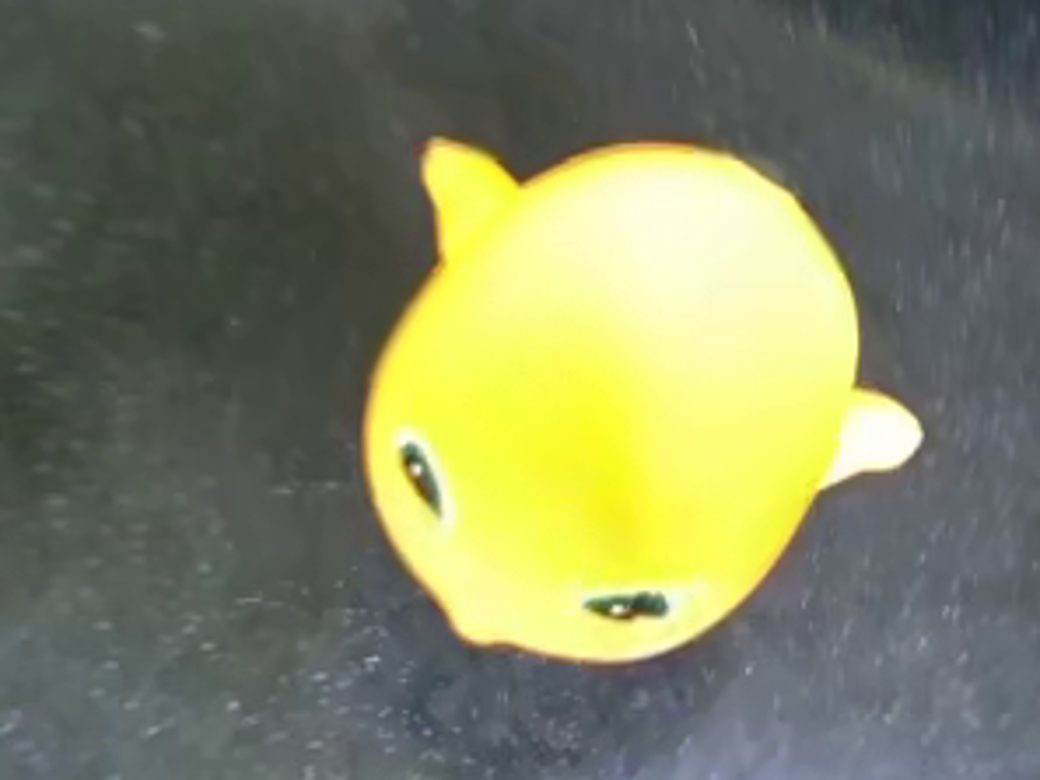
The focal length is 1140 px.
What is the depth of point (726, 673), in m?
0.246
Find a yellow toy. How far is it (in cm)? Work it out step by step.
Pixel: (621, 417)
Endpoints: (639, 656), (647, 146)
Size in pixels = √((647 - 639)² + (656 - 146)²) = 510 px
Physical size ≈ 6.2 cm
Depth = focal length × physical size / size in pixels = 1140 × 6.2 / 510 = 13.9 cm
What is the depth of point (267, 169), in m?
0.285
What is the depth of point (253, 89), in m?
0.291
